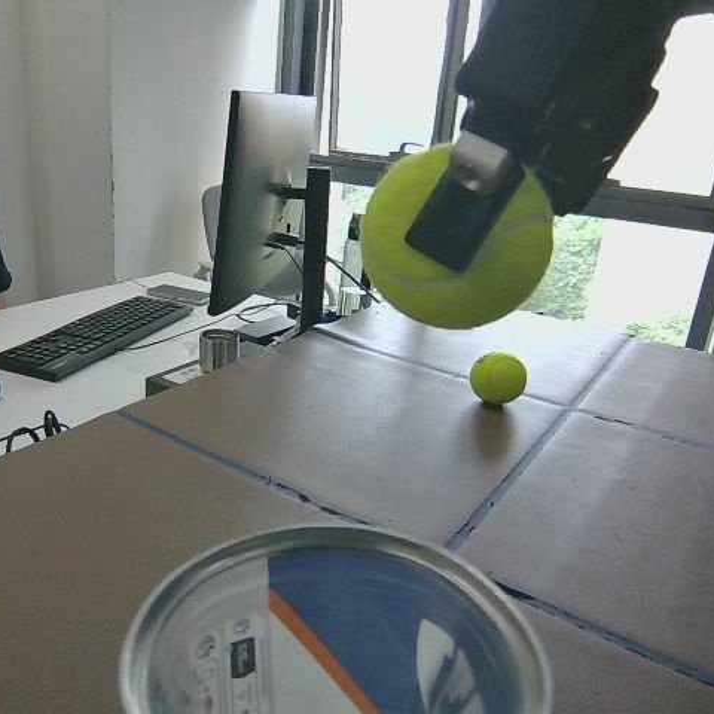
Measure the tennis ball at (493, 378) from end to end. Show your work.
Physical span ≈ 6.4 cm
Opposite edges: (470, 378), (525, 378)
Apparent span = 525 − 470 = 55 px
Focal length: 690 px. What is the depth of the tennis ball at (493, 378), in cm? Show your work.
Depth = focal length × physical span ÷ apparent span = 690 × 6.4 ÷ 55 = 80.3 cm
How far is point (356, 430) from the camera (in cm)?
78.3
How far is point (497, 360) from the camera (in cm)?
85.1
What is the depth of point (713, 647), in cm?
48.8
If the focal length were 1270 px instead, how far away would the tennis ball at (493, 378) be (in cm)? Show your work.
Depth = focal length × physical span ÷ apparent span = 1270 × 6.4 ÷ 55 = 147.8 cm
